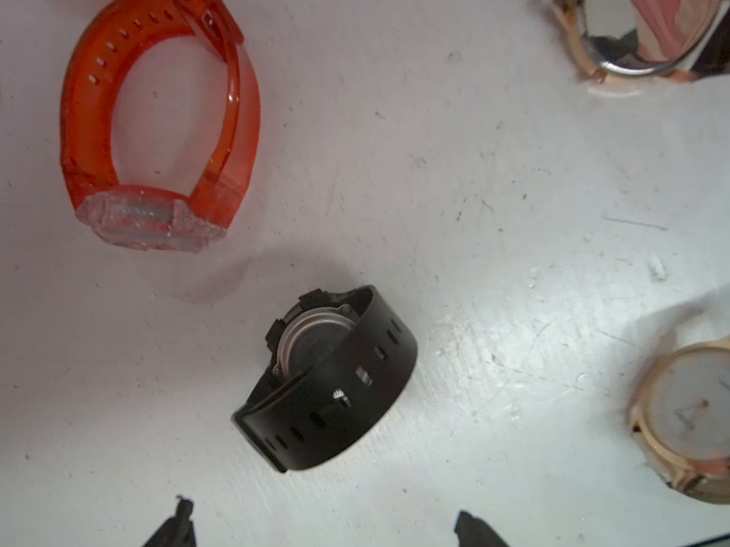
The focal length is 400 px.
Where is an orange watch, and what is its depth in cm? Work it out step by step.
Position in the image: (138, 216)
Opposite edges: (61, 113), (259, 113)
Apparent size = 259 − 61 = 198 px
Physical size ≈ 6.5 cm
Depth = focal length × physical size / apparent size = 400 × 6.5 / 198 = 13.1 cm
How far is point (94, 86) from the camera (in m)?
0.136
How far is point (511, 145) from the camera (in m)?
0.134
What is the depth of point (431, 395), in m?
0.155
